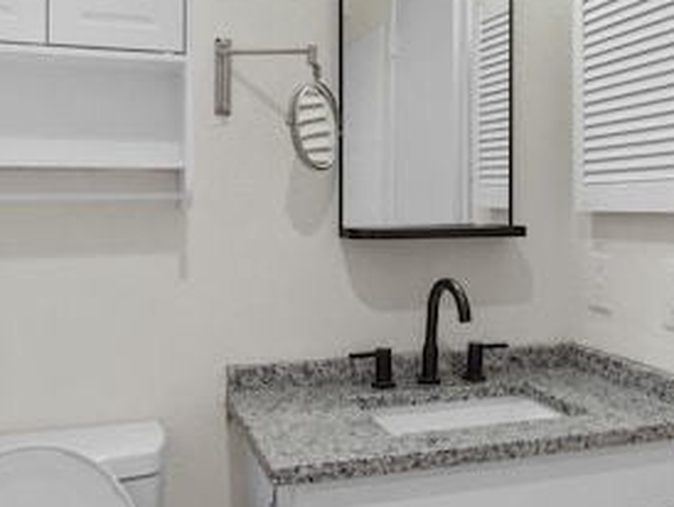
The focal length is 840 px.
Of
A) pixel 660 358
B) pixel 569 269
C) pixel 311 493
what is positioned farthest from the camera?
pixel 569 269

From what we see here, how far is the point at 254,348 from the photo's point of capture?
74.7 inches

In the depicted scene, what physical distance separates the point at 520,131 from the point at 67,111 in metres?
1.03

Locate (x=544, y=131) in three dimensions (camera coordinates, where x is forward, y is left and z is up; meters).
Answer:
(2.05, -0.52, 0.30)

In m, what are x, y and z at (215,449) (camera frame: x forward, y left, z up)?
(1.87, 0.25, -0.42)

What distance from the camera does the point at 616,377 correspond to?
1.88m

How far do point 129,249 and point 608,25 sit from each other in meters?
1.14

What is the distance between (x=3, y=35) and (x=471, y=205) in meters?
1.04

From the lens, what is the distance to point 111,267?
5.94 feet

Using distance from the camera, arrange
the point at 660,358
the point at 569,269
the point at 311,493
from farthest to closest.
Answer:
1. the point at 569,269
2. the point at 660,358
3. the point at 311,493

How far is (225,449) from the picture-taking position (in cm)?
188

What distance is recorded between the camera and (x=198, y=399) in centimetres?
186

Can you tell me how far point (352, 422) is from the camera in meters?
1.65

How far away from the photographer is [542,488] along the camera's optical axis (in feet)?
4.90

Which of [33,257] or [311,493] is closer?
[311,493]

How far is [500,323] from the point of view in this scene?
2.05m

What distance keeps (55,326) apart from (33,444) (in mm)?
280

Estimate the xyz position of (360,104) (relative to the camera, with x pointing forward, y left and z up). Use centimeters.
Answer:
(190, -6, 34)

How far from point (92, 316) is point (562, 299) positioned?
110 centimetres

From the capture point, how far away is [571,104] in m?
2.05

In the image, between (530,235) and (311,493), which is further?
(530,235)

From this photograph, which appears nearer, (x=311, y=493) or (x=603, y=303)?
(x=311, y=493)

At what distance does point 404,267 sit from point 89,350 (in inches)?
27.8
